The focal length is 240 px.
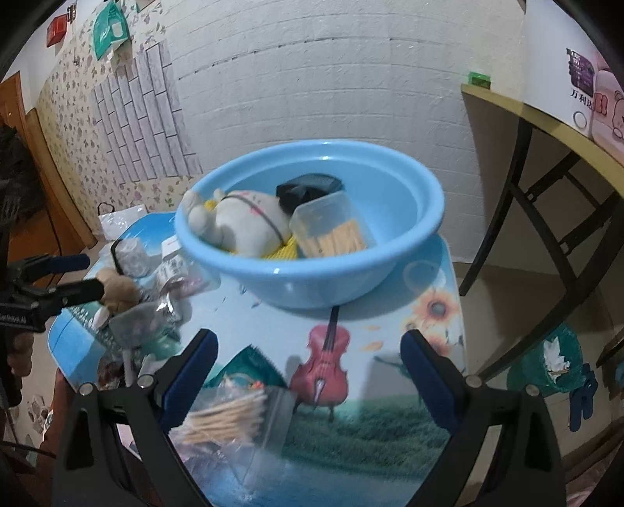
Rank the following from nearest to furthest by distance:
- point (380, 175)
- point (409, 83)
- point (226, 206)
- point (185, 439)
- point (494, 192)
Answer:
point (185, 439) < point (226, 206) < point (380, 175) < point (409, 83) < point (494, 192)

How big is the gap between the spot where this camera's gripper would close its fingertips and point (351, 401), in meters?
0.078

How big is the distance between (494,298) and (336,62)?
1.009 meters

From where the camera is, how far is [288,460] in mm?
127

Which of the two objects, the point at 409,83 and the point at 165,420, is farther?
the point at 409,83

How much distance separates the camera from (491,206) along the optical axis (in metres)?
0.622

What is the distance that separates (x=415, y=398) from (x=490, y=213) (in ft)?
2.565

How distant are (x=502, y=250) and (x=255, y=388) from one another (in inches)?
39.46

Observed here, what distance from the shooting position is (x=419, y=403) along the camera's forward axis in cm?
14.5

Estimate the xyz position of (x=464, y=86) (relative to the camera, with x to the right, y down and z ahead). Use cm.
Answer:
(39.7, -45.3, 38.8)

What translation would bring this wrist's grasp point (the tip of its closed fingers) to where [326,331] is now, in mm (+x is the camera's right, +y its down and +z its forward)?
(14, 23, 75)

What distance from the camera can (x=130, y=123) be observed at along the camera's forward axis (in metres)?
0.684

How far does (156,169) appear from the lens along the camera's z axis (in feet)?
2.796

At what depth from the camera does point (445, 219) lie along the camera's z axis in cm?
72.1

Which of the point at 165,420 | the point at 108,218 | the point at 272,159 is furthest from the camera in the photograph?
the point at 108,218

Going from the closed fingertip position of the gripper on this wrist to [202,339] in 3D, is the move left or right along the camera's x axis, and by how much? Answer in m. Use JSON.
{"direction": "left", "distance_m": 0.049}

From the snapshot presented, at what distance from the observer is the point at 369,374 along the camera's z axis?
0.171 m

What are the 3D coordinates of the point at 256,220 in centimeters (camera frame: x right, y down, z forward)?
(-4.5, -3.7, 20.2)

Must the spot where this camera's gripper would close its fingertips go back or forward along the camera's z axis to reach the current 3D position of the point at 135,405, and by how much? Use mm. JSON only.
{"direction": "back", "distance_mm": 79}

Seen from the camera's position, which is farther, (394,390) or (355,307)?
(355,307)

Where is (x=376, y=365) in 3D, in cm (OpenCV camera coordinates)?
(5.4, 8.2, 17.6)

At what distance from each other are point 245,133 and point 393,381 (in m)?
0.777

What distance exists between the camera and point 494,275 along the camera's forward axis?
826 millimetres

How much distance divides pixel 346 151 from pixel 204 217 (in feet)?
0.697

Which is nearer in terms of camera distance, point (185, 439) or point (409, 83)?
point (185, 439)

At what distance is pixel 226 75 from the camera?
1.746ft

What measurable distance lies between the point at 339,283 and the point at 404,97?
0.603 meters
